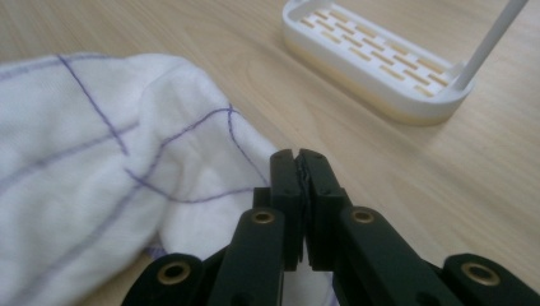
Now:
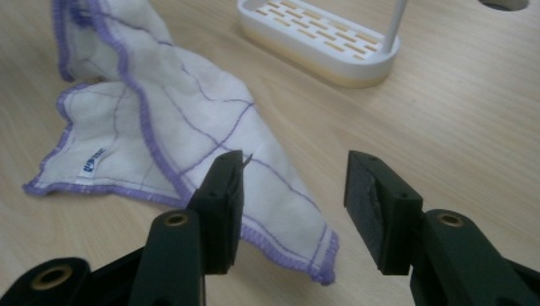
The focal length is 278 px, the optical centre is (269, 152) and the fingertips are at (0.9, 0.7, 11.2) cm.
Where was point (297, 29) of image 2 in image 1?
[348, 48]
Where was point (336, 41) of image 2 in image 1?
[395, 66]
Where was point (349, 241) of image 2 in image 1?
out of view
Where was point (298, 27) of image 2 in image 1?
[350, 45]
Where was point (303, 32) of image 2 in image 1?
[356, 52]
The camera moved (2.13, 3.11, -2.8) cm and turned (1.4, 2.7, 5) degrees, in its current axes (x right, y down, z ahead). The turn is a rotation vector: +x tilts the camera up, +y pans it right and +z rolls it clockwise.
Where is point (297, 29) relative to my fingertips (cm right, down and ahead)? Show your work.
Match in image 1: (348, 48)
Lens distortion: small
Without the rotation = (348, 48) rotated by (-1.4, -2.7, -5) degrees = (325, 51)
Parallax in x = 325 - 297 = 28 px
Pixels from centre = 325 - 269 = 56 px
Depth = (focal length * move right - pixels from centre * move ahead) / parallax = (278 * 2.13 - 56 * (-2.8)) / 28 = (592.14 - (-156.8)) / 28 = 748.94 / 28 = 26.7 cm
Right of the camera = (x - centre x) * depth / focal length = (297 - 269) * 26.7 / 278 = 2.7 cm
Down from the camera = (y - centre y) * depth / focal length = (29 - 152) * 26.7 / 278 = -11.8 cm
From the fingertips = (right, down, depth) - fingertips = (2.7, -11.8, 26.7) - (0.9, 0.7, 11.2) = (1.8, -12.5, 15.5) cm
Would closing now pinch that exact spot? no
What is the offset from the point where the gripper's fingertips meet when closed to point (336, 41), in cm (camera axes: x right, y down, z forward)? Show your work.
Match in image 1: (395, 66)
Lens distortion: small
Without the rotation = (395, 66) rotated by (-1.4, -2.7, -5) degrees = (371, 65)
Parallax in x = 371 - 336 = 35 px
Pixels from centre = 371 - 269 = 102 px
Depth = (focal length * move right - pixels from centre * move ahead) / parallax = (278 * 2.13 - 102 * (-2.8)) / 35 = (592.14 - (-285.6)) / 35 = 877.74 / 35 = 25.1 cm
Right of the camera = (x - centre x) * depth / focal length = (336 - 269) * 25.1 / 278 = 6.0 cm
Down from the camera = (y - centre y) * depth / focal length = (41 - 152) * 25.1 / 278 = -10.0 cm
From the fingertips = (right, down, depth) - fingertips = (6.0, -10.0, 25.1) - (0.9, 0.7, 11.2) = (5.1, -10.7, 13.9) cm
Would closing now pinch that exact spot? no
